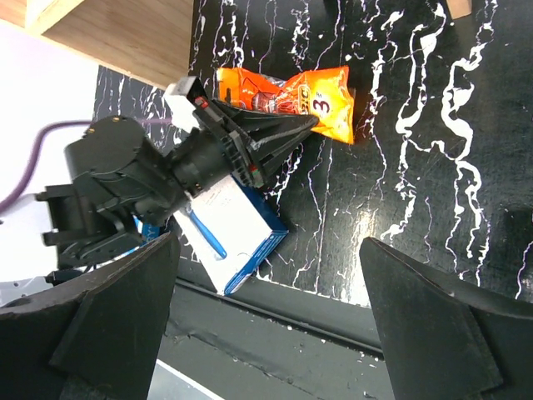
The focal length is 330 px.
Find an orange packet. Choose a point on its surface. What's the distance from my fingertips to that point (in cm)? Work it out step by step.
Where the fingertips would meet: at (265, 246), depth ~ 14.9 cm
Orange packet: at (319, 93), depth ~ 32.7 cm
Ahead = object depth - fingertip depth = 32.7 - 14.9 = 17.8 cm
Right of the fingertips ~ 5.2 cm
Down from the fingertips ~ -13.0 cm
Distance = sqrt(ahead**2 + right**2 + down**2) = sqrt(17.8**2 + 5.2**2 + (-13.0)**2) = 22.6 cm
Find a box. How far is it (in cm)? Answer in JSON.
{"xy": [245, 225], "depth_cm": 37.3}
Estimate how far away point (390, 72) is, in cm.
31.9
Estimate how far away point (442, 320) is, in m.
0.08
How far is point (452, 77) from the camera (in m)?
0.28
